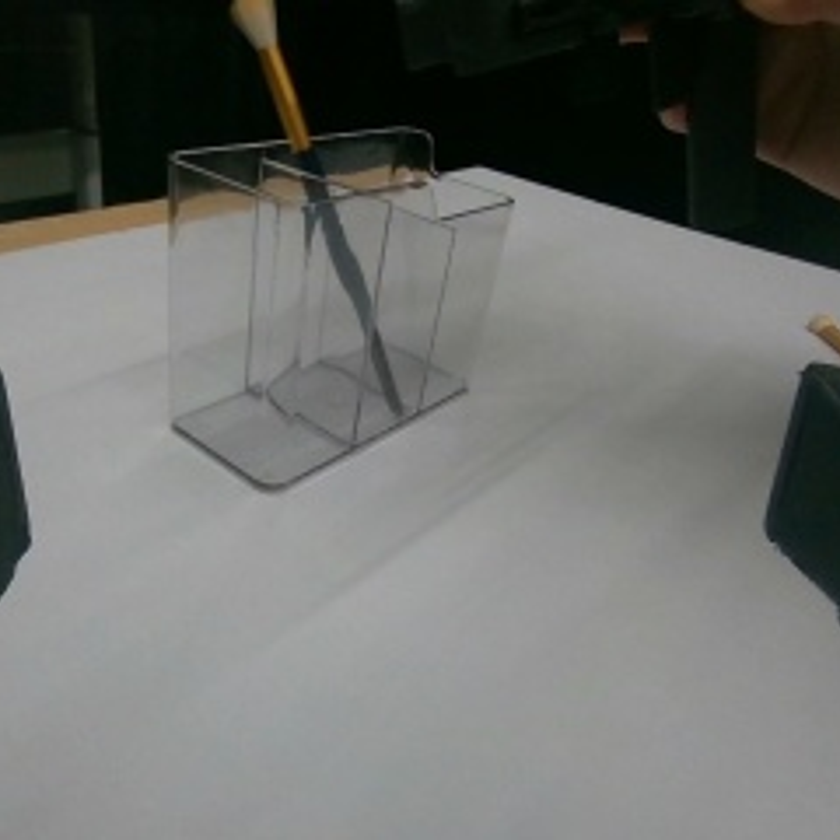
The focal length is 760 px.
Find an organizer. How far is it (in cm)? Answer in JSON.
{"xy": [337, 299], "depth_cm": 24.3}
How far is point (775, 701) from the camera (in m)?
0.211
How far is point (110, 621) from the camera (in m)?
0.209
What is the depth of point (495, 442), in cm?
31.1
